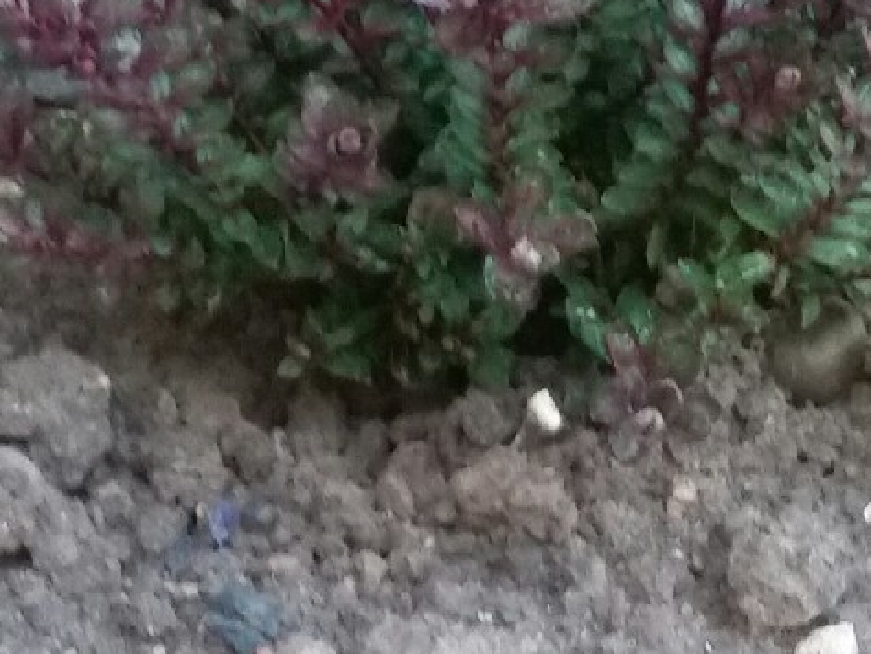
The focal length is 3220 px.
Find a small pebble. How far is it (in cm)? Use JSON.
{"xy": [820, 357], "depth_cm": 70.7}
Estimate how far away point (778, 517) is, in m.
0.68
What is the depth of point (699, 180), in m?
0.67
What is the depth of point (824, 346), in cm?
70.8
